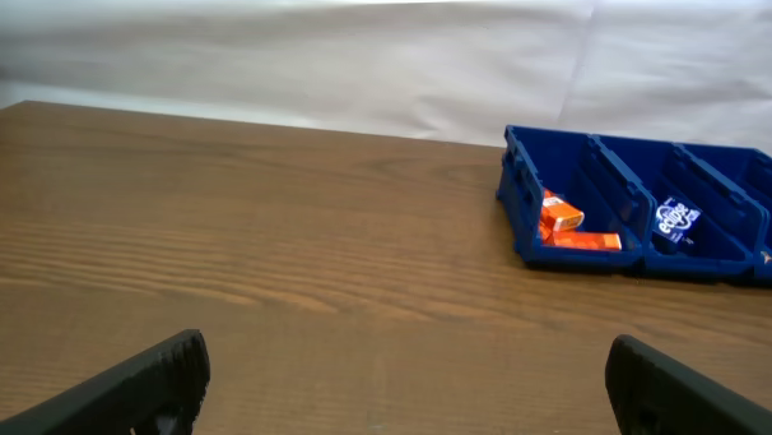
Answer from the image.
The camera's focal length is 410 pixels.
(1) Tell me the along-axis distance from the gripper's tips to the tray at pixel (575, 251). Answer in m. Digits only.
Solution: 0.242
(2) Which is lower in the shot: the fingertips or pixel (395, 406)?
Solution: pixel (395, 406)
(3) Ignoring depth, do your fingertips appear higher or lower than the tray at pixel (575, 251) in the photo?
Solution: lower
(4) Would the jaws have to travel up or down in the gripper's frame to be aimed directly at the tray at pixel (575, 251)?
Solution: down
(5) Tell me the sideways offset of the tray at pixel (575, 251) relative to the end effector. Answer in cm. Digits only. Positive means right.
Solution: 13.8
